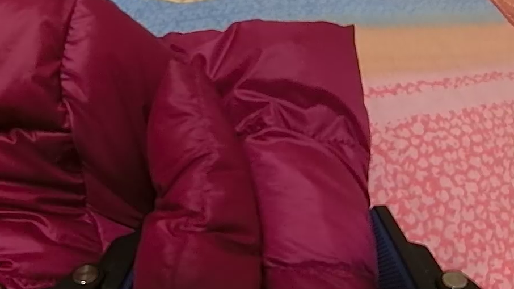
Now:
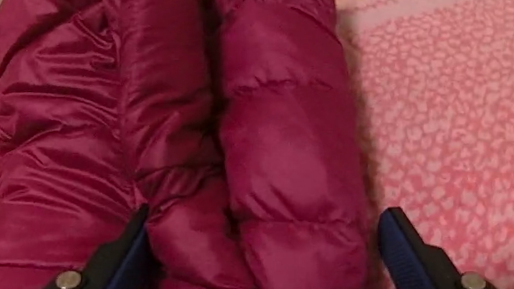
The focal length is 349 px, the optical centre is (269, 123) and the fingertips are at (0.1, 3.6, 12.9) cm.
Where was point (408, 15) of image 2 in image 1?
[434, 113]
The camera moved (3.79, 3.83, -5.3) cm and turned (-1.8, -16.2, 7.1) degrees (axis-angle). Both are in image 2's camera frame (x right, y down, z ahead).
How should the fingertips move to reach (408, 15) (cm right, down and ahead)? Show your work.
Match in image 1: (434, 113)
Lens distortion: large, but it has little effect on this depth
Corrected for the turn = (434, 113) rotated by (1.8, 16.2, -7.1) degrees = (574, 67)
Parallax in x = 574 - 408 = 166 px
Pixels from centre = 574 - 269 = 305 px
Depth = (focal length * move right - pixels from centre * move ahead) / parallax = (349 * 3.79 - 305 * (-5.3)) / 166 = (1322.71 - (-1616.5)) / 166 = 2939.21 / 166 = 17.7 cm
Right of the camera: about 7.8 cm
Down from the camera: about -6.0 cm
Offset = (right, down, depth) - fingertips = (7.8, -6.0, 17.7) - (0.1, 3.6, 12.9) = (7.7, -9.6, 4.8) cm
Is that point where the fingertips would close? no
